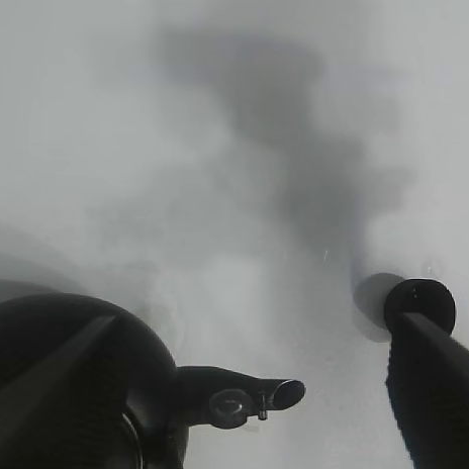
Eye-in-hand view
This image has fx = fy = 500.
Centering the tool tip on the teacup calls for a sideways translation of 12.6 centimeters to the right.
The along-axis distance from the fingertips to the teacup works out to 22.3 centimeters.
